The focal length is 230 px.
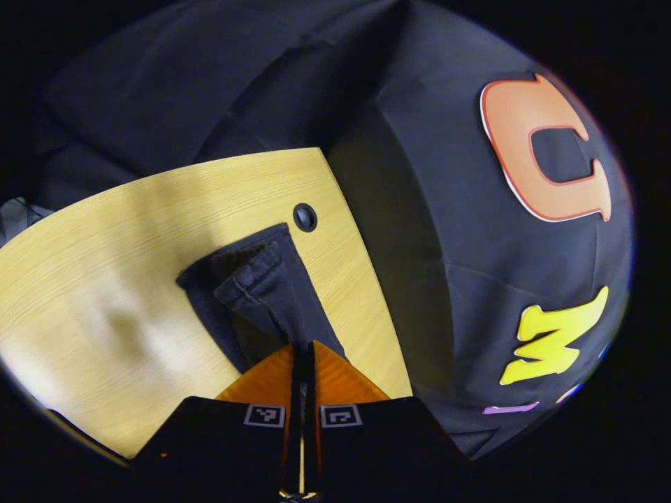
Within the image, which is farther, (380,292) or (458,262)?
(380,292)

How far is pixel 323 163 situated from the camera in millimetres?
463

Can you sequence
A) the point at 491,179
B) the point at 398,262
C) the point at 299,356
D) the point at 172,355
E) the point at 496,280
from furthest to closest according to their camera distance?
the point at 398,262 > the point at 496,280 > the point at 491,179 > the point at 172,355 > the point at 299,356

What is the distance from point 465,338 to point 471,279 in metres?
0.189

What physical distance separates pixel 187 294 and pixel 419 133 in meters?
0.452

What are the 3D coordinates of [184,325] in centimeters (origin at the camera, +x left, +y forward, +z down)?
(16.9, 19.7, 9.6)

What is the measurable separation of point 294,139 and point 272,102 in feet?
0.417

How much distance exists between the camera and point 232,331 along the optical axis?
23.3 centimetres

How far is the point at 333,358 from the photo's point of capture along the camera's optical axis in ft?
0.376

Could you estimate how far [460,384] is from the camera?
0.495m

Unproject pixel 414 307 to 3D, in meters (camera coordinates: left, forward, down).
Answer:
(-0.198, 0.516, 0.156)

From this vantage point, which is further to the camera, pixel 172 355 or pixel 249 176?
pixel 249 176

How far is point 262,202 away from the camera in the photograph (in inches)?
12.62

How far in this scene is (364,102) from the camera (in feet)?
1.148

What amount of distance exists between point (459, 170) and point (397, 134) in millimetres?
135

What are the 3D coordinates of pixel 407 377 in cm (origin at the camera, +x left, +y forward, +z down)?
(-25.2, 60.5, 46.7)

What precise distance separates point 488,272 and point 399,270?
0.206 meters

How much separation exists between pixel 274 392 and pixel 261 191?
315 mm

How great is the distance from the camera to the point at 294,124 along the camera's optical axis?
1.497 ft

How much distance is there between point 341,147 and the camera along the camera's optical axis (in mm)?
438

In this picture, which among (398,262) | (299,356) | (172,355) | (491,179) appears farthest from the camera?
(398,262)

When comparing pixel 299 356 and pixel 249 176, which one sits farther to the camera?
pixel 249 176

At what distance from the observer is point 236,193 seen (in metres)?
0.287
